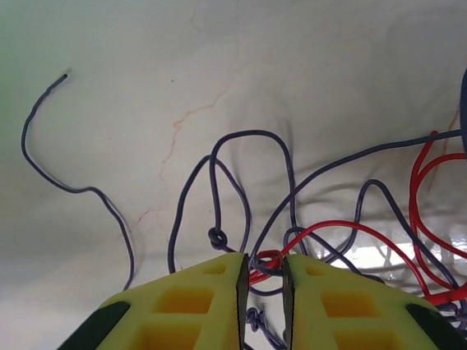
Q1. how far the small knot at pixel (216, 235) from gripper fingers
[m]
A1. roughly 0.06 metres

